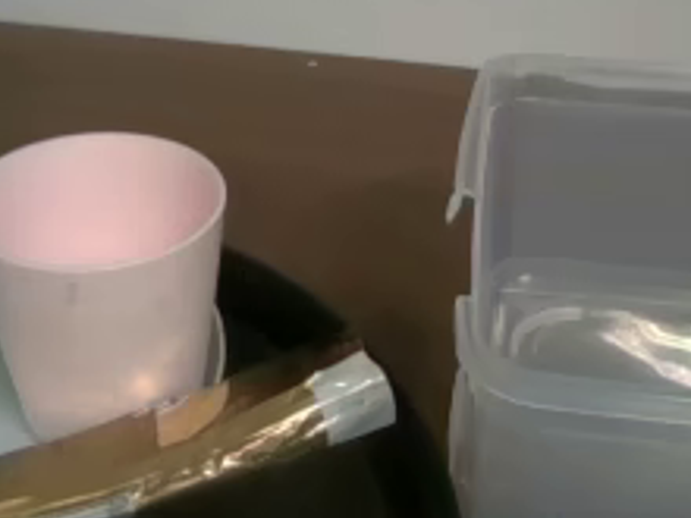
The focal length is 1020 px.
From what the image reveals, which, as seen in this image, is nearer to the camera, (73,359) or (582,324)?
(73,359)

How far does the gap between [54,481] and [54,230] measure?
0.272 feet

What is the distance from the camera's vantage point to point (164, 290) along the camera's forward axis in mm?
290

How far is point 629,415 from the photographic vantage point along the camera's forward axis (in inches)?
8.49

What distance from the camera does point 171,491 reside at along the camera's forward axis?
28.9 centimetres

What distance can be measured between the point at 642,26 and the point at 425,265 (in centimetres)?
23.9

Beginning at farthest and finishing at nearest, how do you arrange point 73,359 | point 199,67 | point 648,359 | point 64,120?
point 199,67
point 64,120
point 648,359
point 73,359

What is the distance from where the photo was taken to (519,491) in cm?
25.1

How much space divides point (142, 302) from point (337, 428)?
6.6cm

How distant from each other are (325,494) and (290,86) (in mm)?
323

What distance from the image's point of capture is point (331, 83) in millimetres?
601

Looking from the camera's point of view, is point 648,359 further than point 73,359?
Yes

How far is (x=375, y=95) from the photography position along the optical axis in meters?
0.585

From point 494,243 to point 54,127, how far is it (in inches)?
10.77

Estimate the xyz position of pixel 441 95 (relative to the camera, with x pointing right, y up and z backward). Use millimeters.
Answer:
(56, 96, -587)

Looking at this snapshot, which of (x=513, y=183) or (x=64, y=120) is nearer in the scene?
(x=513, y=183)

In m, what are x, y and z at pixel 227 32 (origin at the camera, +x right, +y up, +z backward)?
(-0.074, 0.144, -0.640)

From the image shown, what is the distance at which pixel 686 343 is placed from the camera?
39.2 centimetres

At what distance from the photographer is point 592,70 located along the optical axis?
0.367 metres

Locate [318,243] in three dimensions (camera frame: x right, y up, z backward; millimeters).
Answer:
(-11, 8, -458)

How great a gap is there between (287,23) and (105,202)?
12.57 inches

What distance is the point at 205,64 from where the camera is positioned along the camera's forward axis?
24.38 inches

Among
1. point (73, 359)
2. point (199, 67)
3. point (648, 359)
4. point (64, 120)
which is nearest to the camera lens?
point (73, 359)
